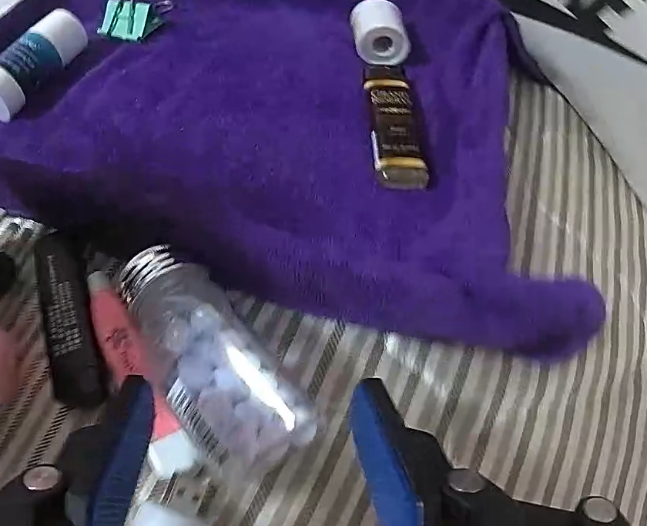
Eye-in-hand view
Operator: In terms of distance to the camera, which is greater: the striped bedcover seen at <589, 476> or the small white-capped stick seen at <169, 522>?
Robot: The striped bedcover
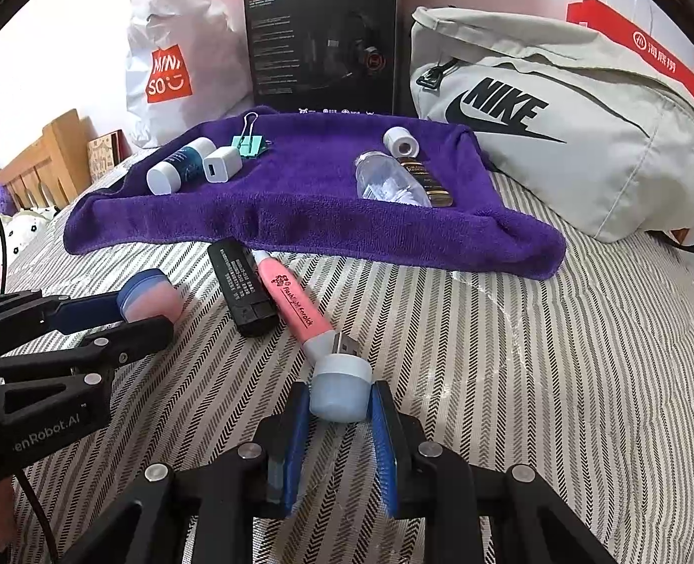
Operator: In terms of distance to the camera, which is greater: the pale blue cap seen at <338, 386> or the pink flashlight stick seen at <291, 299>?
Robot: The pink flashlight stick
